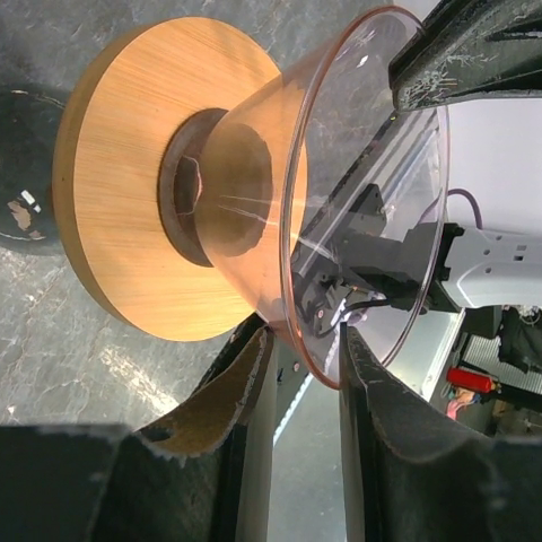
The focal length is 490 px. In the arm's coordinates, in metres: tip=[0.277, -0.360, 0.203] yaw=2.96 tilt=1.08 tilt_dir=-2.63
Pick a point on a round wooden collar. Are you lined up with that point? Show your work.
Round wooden collar: at (185, 67)
Going straight down, the gripper lands at: (179, 297)
Offset right in the picture ≈ 0.009 m
Offset up in the picture ≈ 0.080 m
Picture right, in the arm's axes = (cos(yaw), sin(yaw)) = (cos(2.96), sin(2.96)) = (-0.984, 0.181)
Picture up, in the arm's axes = (-sin(yaw), cos(yaw)) = (-0.181, -0.984)
Move = offset right × picture right + offset up × picture up = 0.009 × (-0.984, 0.181) + 0.080 × (-0.181, -0.984) = (-0.023, -0.077) m
Goal = tip + move = (0.277, -0.360) + (-0.023, -0.077) = (0.254, -0.437) m
Length of the move = √((-0.023)² + (-0.077)²) = 0.080 m
Lined up (within 0.02 m)? 0.080 ≥ 0.02, so no
